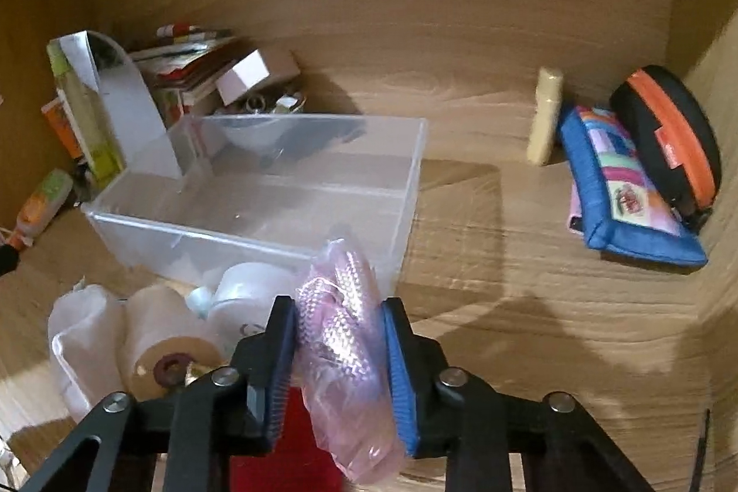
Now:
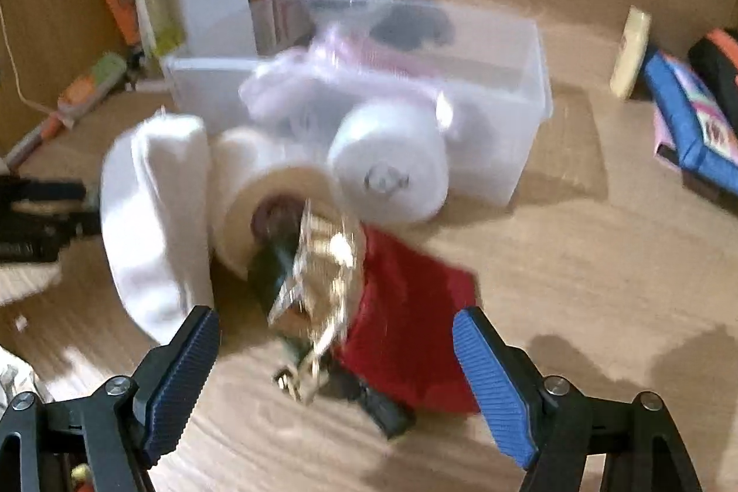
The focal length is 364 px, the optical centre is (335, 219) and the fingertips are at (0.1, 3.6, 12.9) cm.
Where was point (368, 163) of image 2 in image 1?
[239, 322]
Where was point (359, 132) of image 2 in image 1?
[230, 296]
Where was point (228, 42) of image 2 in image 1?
[152, 172]
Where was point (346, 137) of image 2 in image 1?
[222, 297]
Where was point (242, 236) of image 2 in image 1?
[149, 385]
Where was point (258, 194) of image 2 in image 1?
[154, 357]
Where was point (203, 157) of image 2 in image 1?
[108, 332]
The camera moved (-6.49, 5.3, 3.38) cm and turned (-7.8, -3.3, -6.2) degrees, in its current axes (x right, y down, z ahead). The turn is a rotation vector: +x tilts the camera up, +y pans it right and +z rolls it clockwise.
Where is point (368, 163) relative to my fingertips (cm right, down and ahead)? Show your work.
Same point in image 1: (239, 322)
Lens distortion: small
Without the rotation = (239, 322) rotated by (7.8, 3.3, 6.2) degrees = (256, 260)
Shift in x = 256 - 368 = -112 px
Pixels from centre = 256 - 335 = -79 px
Depth = (focal length · move right - pixels from centre · move ahead) / shift = (364 · (-6.49) - (-79) · 3.38) / (-112) = (-2362.36 - (-267.02)) / (-112) = -2095.34 / (-112) = 18.7 cm
Right of the camera = (x - centre x) · depth / focal length = (368 - 335) · 18.7 / 364 = 1.7 cm
Down from the camera = (y - centre y) · depth / focal length = (163 - 219) · 18.7 / 364 = -2.9 cm
From the fingertips = (right, down, depth) - fingertips = (1.7, -2.9, 18.7) - (0.1, 3.6, 12.9) = (1.6, -6.5, 5.8) cm
Would the fingertips close on that exact spot? no
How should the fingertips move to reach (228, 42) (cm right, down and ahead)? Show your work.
Same point in image 1: (152, 172)
Lens distortion: too large to triangulate
Depth ≈ 28.2 cm
Right of the camera ≈ -9.4 cm
Down from the camera ≈ -15.5 cm
From the fingertips = (right, down, depth) - fingertips = (-9.4, -15.5, 28.2) - (0.1, 3.6, 12.9) = (-9.5, -19.1, 15.3) cm
Would the fingertips close on that exact spot? no
